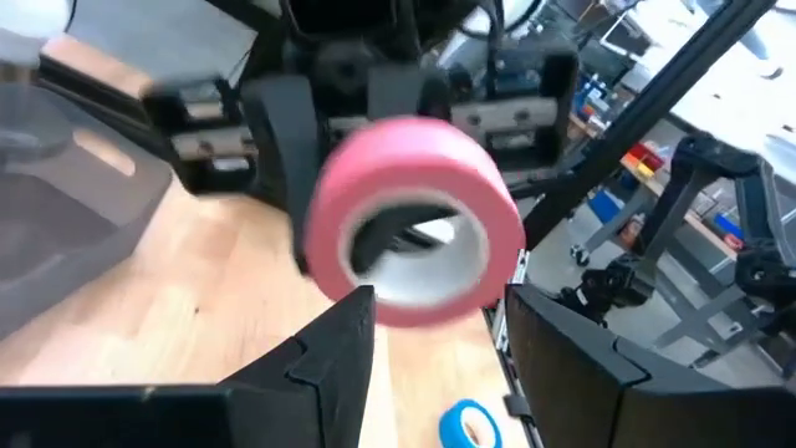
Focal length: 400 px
the grey bin at 83,188 horizontal side vs hand - Left.
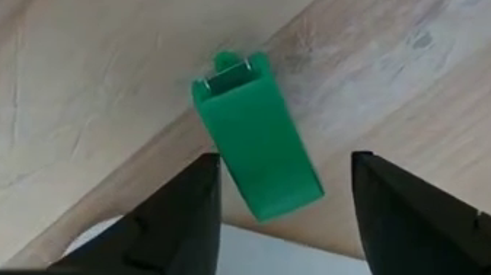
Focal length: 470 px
the green staple remover at 239,98 horizontal side vs hand - Left.
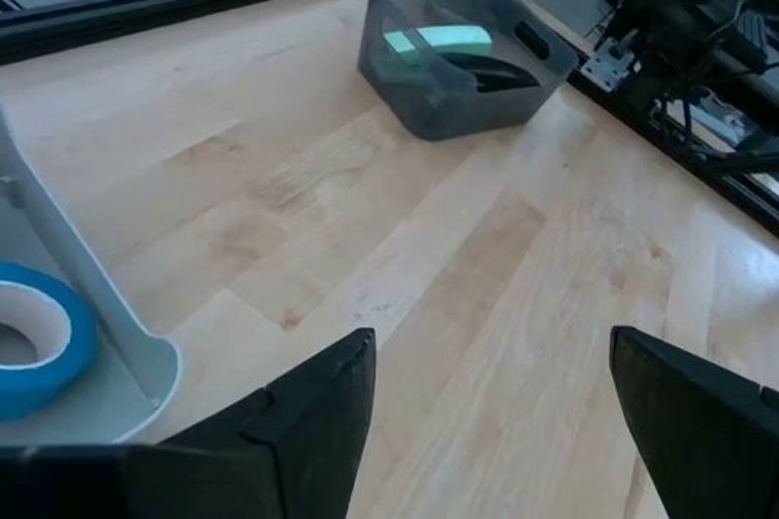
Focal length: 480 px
the blue tape at 21,388 horizontal side vs hand - Left.
